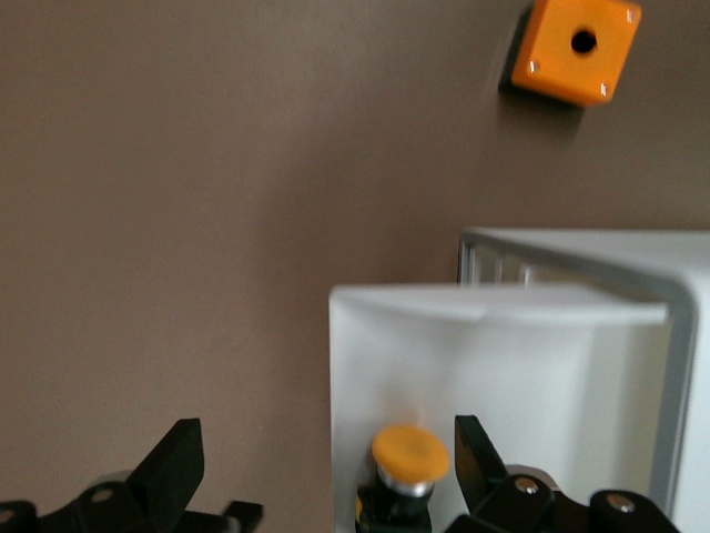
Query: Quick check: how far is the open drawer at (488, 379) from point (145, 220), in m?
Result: ~0.35 meters.
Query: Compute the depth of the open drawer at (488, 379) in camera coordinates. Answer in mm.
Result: ~223 millimeters.
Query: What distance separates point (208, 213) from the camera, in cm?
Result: ~42 centimeters.
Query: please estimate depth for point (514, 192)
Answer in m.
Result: ~0.43 meters.
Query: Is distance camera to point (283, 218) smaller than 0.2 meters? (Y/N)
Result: N.
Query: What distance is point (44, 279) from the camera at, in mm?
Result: ~422 millimeters.
